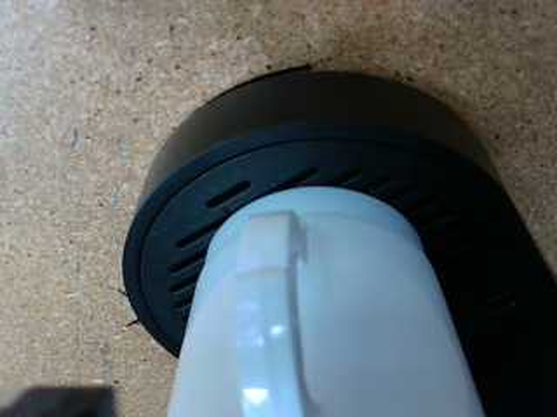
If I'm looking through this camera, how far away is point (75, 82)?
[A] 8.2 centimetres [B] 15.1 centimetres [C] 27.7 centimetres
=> B
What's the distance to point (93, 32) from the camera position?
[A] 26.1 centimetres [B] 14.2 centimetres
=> B
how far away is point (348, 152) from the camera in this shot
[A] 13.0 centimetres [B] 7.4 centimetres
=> A
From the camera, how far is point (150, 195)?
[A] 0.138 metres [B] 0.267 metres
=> A
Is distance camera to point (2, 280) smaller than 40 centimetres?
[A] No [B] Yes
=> B
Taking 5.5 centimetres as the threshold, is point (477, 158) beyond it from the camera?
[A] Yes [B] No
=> A
